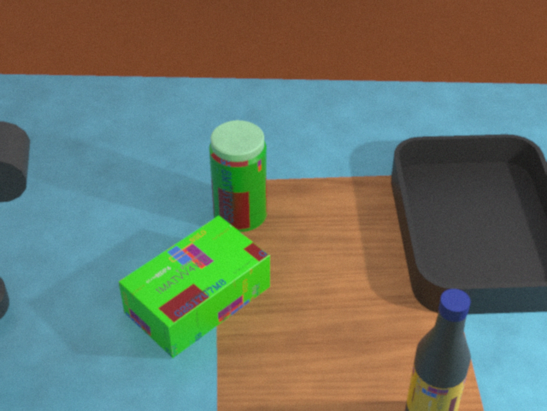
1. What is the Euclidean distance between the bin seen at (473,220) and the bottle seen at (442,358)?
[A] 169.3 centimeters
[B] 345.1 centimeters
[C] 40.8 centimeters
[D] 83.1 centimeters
[C]
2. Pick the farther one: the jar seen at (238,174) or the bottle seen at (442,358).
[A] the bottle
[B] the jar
[B]
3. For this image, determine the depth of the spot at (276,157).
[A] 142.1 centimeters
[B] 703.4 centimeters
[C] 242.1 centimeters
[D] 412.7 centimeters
[A]
